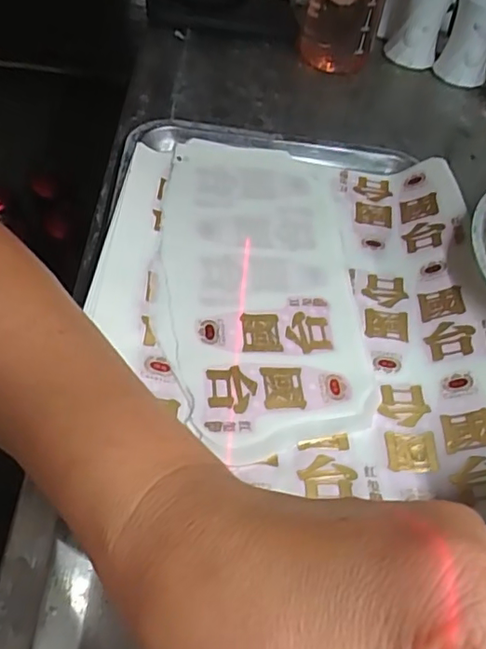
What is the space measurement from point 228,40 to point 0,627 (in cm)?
58.5

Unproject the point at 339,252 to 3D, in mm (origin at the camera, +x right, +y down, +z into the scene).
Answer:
(74, -55, 434)

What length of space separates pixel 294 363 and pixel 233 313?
55mm

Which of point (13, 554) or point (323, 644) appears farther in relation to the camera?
point (13, 554)

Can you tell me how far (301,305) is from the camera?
397 millimetres

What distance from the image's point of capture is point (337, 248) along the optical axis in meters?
0.438

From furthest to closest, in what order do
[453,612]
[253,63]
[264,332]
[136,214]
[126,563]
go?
[253,63], [136,214], [264,332], [126,563], [453,612]

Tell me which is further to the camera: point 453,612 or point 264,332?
point 264,332

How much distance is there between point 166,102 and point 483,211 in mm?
296

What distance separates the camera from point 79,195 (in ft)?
5.609

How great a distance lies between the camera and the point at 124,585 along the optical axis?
141 mm

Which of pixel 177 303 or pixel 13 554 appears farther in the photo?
pixel 177 303

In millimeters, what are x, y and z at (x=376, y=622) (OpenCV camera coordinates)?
(27, 60, 112)

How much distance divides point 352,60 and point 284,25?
4.25 inches

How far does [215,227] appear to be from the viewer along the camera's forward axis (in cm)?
42.9

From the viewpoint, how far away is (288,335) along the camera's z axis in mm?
380

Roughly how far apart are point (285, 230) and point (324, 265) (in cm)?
4.4

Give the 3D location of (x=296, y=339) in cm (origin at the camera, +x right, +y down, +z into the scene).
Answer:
(3.6, 1.0, 37.9)

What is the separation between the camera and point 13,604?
10.87 inches

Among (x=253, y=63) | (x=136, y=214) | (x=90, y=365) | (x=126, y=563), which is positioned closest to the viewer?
(x=126, y=563)

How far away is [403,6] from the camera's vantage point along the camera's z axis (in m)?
0.626

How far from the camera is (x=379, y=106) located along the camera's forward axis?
0.596 meters

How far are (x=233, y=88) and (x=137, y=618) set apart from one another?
520 millimetres
